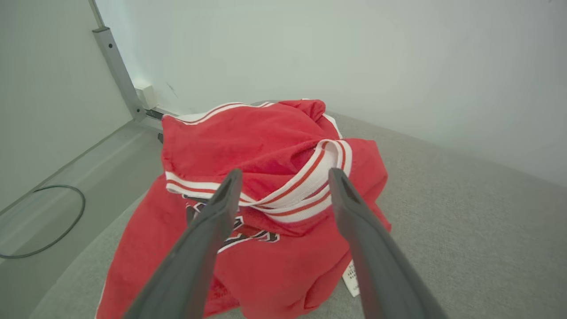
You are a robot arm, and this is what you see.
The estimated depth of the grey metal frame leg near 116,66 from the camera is 26.0 inches.
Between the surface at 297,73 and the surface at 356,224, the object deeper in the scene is the surface at 297,73.
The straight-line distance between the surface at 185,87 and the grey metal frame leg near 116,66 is 8.2 inches.
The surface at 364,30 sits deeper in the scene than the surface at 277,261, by 11.1 inches.
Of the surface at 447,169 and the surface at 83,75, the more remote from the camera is the surface at 83,75.
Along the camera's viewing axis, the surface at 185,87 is 29.5 inches out.
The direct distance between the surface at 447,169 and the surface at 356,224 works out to 11.4 inches.
